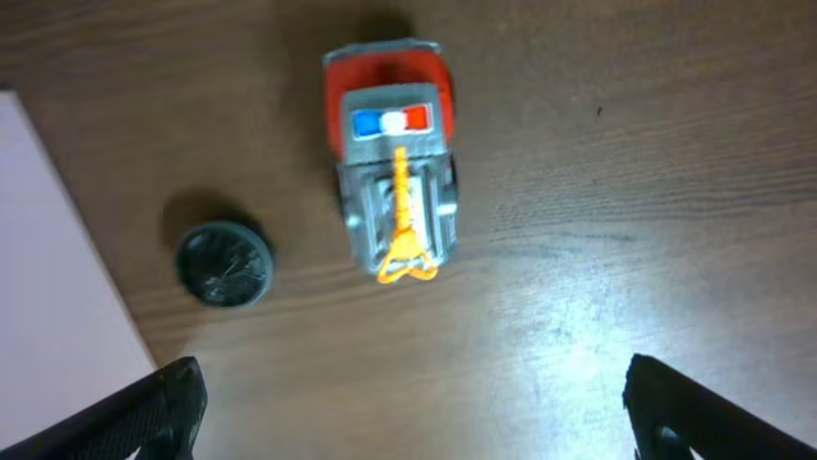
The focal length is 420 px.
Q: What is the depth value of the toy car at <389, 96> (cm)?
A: 16.3 cm
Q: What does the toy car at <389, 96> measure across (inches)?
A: 1.9 in
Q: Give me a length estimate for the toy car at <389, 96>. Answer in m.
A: 0.102 m
